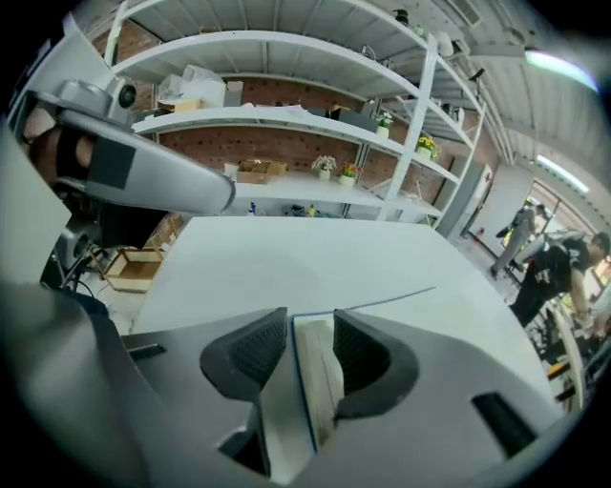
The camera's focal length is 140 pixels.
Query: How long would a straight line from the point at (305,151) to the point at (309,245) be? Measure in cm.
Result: 137.4
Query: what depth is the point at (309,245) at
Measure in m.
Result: 0.214
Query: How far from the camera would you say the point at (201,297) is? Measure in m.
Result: 0.122
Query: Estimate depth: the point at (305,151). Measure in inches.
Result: 50.1
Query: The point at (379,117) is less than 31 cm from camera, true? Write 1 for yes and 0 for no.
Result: 0
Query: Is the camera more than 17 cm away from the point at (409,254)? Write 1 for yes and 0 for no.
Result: 1
